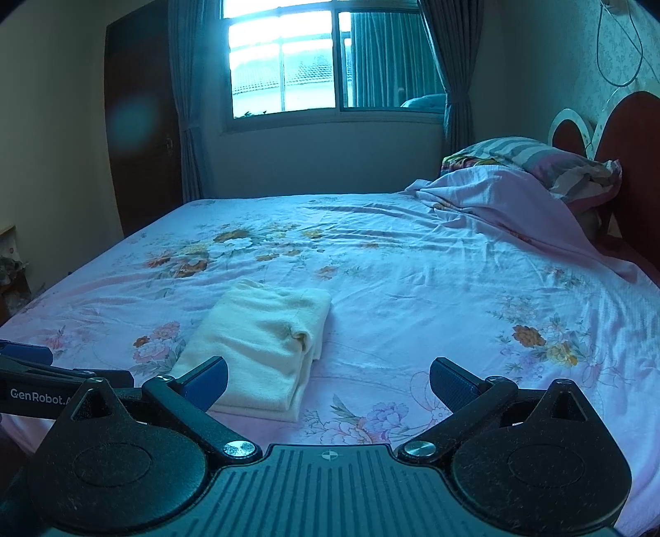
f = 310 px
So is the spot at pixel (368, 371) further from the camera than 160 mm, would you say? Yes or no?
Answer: Yes.
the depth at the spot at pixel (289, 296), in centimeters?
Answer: Somewhere near 54.3 cm.
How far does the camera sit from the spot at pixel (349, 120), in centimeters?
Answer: Close to 196.2 cm.
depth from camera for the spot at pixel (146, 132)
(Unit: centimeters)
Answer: The camera is 206.0 cm from the spot at pixel (146, 132).
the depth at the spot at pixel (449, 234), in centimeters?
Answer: About 87.3 cm from the camera.
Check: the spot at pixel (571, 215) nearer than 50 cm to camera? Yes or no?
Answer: No.
